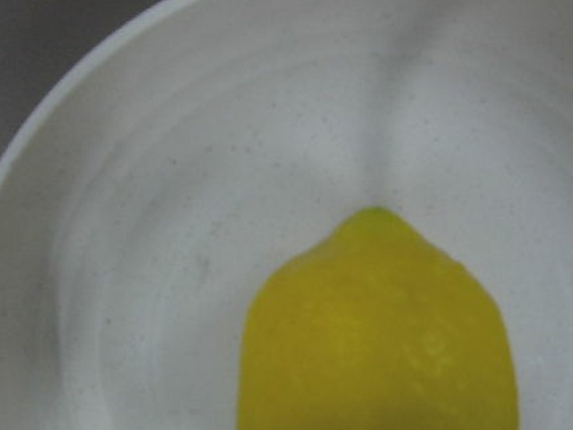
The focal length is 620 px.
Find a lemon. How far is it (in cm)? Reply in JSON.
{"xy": [377, 426], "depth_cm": 11.2}
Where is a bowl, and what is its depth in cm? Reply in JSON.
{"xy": [458, 88], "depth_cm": 15.1}
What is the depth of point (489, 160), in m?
0.158
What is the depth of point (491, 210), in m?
0.161
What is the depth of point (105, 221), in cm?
15.3
